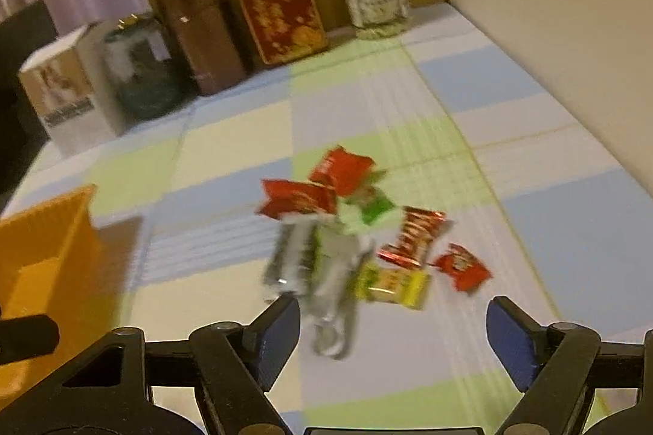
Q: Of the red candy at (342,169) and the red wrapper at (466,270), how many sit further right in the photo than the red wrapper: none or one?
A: none
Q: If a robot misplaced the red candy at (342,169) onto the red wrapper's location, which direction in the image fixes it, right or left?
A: left
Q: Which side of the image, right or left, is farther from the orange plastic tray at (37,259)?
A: right
